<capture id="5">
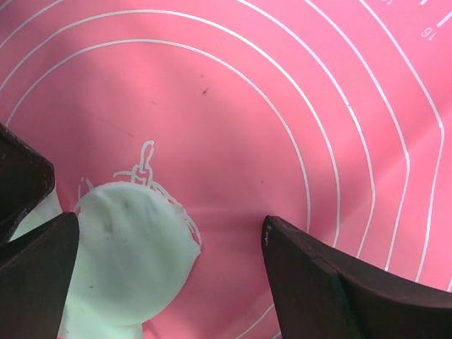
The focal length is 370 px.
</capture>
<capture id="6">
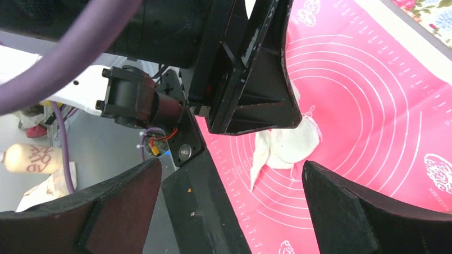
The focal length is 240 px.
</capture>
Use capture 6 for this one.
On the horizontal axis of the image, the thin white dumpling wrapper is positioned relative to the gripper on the right.
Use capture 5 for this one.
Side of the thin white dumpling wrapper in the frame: left.
